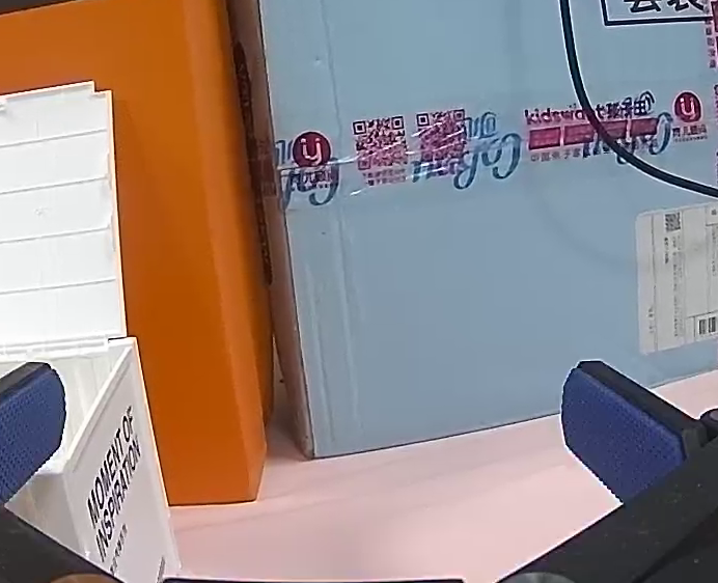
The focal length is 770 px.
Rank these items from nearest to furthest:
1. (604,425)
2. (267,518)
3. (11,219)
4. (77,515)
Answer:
(604,425), (77,515), (11,219), (267,518)

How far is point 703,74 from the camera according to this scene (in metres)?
0.371

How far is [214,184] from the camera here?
0.309 metres

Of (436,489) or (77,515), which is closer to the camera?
(77,515)

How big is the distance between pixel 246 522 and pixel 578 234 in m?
0.208

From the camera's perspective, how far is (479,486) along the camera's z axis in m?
0.329

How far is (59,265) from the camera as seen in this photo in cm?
26.5

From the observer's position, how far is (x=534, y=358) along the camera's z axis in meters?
0.383

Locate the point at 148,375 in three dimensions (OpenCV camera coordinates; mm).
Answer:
(-87, 36, 316)

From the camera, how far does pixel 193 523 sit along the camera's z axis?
0.320m

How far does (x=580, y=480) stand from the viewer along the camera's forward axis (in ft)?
1.045

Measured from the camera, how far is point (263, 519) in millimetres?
321

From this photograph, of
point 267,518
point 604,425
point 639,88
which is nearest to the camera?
point 604,425

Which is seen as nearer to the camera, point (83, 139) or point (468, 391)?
point (83, 139)

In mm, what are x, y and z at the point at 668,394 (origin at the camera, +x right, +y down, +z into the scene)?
(164, 58, 387)

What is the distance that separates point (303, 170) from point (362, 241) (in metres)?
0.042

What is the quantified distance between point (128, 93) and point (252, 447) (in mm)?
161

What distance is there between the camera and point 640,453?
0.107 m

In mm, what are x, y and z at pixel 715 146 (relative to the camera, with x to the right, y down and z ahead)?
(192, -72, 380)

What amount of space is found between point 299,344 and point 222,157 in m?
0.094

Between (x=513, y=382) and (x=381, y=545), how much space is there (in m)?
0.125

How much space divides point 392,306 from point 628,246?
12.7cm

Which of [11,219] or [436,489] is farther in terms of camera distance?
[436,489]
